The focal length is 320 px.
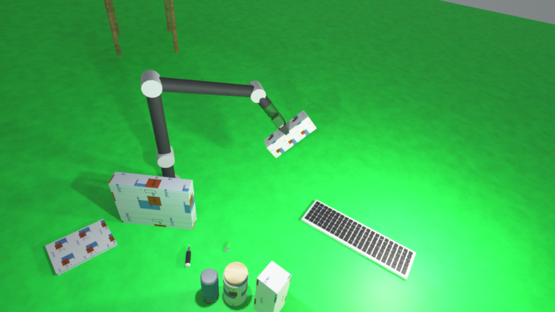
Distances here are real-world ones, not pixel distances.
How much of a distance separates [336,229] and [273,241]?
255 millimetres

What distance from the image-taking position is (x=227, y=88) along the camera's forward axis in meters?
1.201

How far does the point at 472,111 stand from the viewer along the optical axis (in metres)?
2.101

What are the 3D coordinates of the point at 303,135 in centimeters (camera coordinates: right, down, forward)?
(10.9, -8.8, 136.2)

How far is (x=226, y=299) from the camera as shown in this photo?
1008mm

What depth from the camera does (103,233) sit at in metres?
1.152

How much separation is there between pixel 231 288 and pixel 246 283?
1.99 inches

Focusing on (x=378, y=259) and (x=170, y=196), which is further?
(x=378, y=259)

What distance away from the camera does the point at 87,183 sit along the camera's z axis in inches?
52.45

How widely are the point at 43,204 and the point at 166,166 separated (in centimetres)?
49.0

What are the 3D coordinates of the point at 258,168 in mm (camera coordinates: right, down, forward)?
(-88, 59, 1500)

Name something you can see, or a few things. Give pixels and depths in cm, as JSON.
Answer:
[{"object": "keyboard", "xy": [360, 239], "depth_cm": 124.4}, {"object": "box", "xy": [271, 288], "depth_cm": 87.4}, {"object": "can", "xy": [209, 285], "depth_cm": 93.5}]

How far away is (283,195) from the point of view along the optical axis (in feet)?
4.558

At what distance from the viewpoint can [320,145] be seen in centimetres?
167.9

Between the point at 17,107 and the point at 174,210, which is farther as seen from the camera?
the point at 17,107

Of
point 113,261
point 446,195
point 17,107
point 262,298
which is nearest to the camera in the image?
point 262,298

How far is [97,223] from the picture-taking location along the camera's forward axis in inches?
46.38

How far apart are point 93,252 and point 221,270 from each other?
0.438 m
